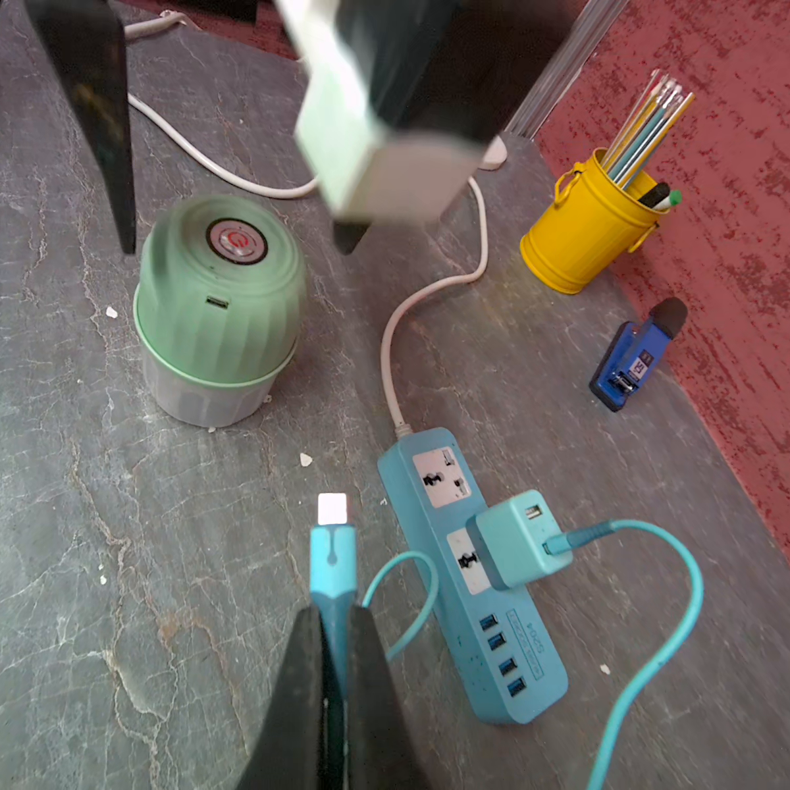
From the camera, how far is the teal adapter (inches)?
9.4
The mint-green cordless meat grinder: how long (inches)?
4.9
Kindly provide the distance between the mint-green cordless meat grinder at pixel x=220, y=321 and the teal adapter at pixel x=517, y=540. Give it in inches.
7.4
2.1 inches wide hole, the mint-green cordless meat grinder pass or not
no
Which has the larger depth value, the mint-green cordless meat grinder or the power strip?
power strip
